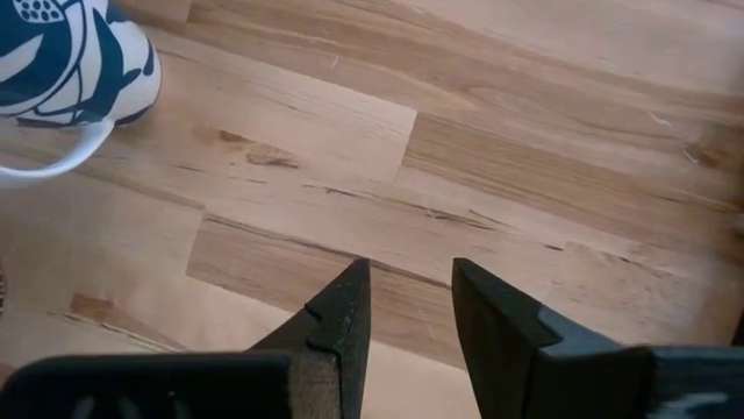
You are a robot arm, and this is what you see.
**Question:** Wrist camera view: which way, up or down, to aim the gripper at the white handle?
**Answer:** up

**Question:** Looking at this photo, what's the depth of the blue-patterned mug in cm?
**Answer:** 15.5

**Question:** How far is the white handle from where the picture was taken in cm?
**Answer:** 14.6

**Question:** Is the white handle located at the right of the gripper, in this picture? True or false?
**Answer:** False

